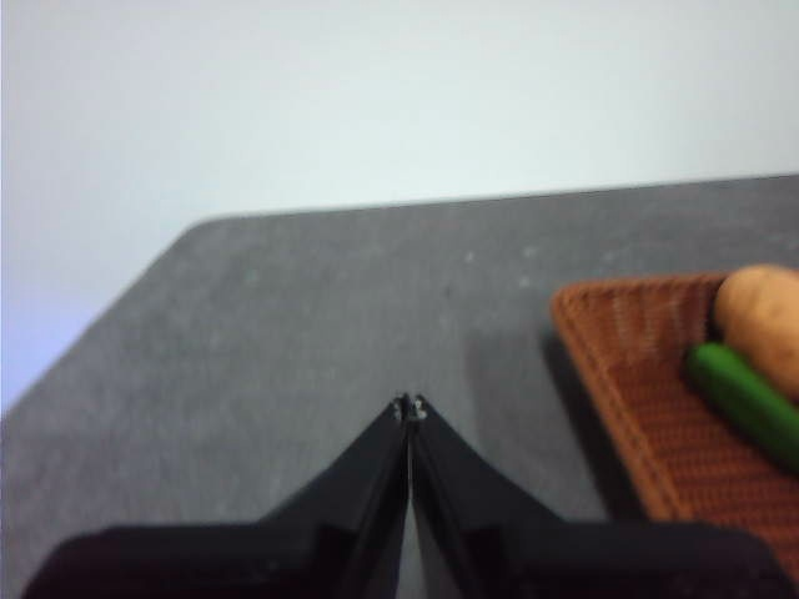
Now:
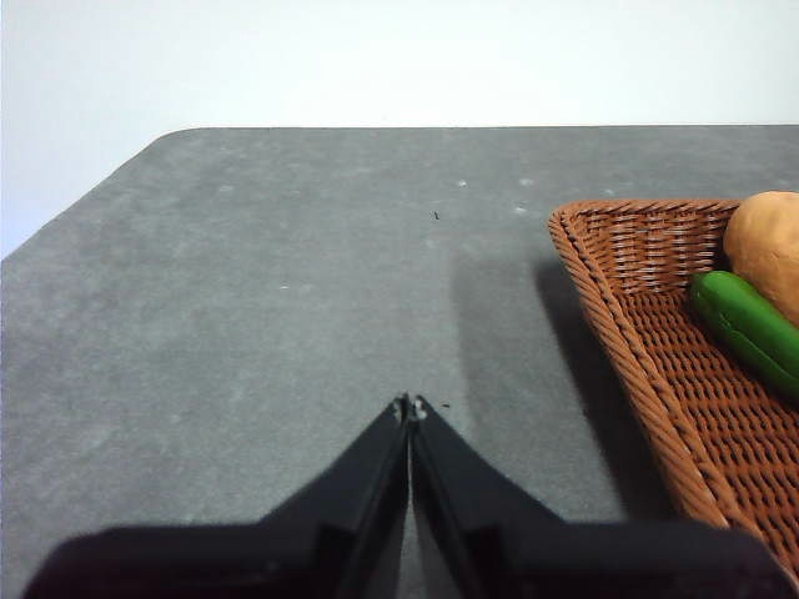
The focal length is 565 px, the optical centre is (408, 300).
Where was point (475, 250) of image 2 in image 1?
[485, 325]
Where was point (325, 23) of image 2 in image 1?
[335, 117]
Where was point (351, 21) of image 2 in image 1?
[359, 114]
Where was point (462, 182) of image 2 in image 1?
[470, 256]
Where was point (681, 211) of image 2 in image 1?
[672, 286]
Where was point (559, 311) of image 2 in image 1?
[567, 383]
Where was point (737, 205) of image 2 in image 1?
[723, 278]
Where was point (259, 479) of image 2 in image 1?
hidden
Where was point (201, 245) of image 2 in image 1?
[233, 335]
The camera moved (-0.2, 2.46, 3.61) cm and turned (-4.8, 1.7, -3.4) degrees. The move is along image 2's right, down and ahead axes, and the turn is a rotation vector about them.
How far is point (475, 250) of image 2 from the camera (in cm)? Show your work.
Same point in image 1: (485, 325)
Lens distortion: small
Corrected for the turn = (485, 325) rotated by (4.8, -1.7, 3.4) degrees = (468, 282)
Disparity in y = 282 − 250 = 32 px
Pixels from centre = 282 − 300 = -18 px
Depth = (focal length × move down − pixels from centre × move ahead) ÷ disparity = (565 × 2.46 − (-18) × 3.61) ÷ 32 = (1389.9 − (-64.98)) ÷ 32 = 1454.88 ÷ 32 = 45.5 cm
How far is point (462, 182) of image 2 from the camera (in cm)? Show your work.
Same point in image 1: (470, 256)
Lens distortion: small
Corrected for the turn = (470, 256) rotated by (4.8, -1.7, 3.4) degrees = (458, 211)
Disparity in y = 211 − 182 = 29 px
Pixels from centre = 211 − 300 = -89 px
Depth = (focal length × move down − pixels from centre × move ahead) ÷ disparity = (565 × 2.46 − (-89) × 3.61) ÷ 29 = (1389.9 − (-321.29)) ÷ 29 = 1711.19 ÷ 29 = 59.0 cm
